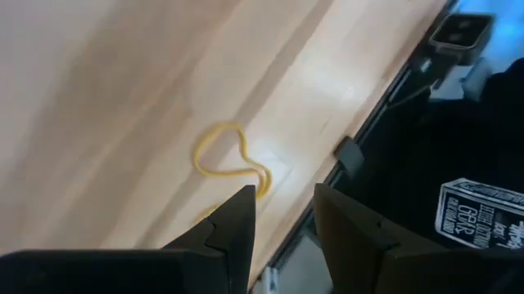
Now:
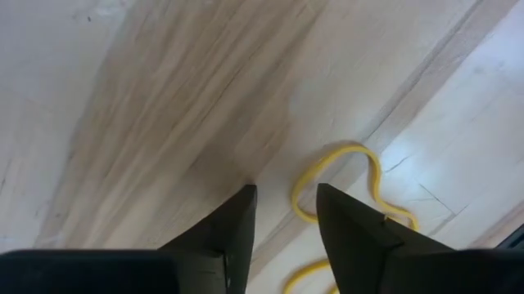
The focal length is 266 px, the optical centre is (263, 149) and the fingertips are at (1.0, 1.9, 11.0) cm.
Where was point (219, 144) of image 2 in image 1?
[145, 124]
